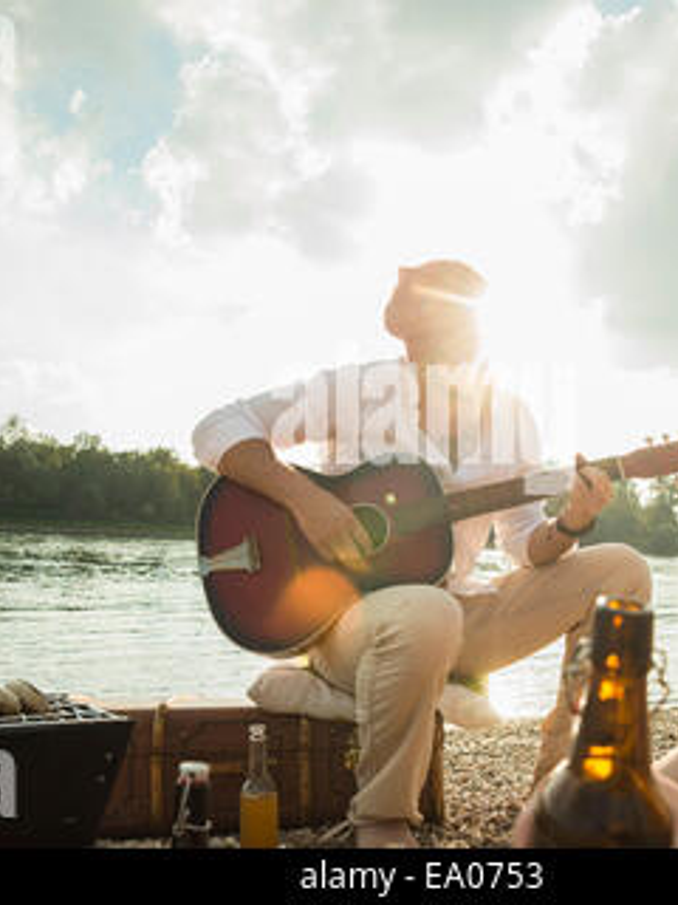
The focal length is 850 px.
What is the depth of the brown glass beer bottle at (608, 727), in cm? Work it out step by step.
Edge pixels: (605, 599), (605, 848)
True span ≈ 22.7 cm
Apparent span = 848 - 599 = 249 px
Distance from the camera = focal length × true span / apparent span = 850 × 22.7 / 249 = 77.5 cm
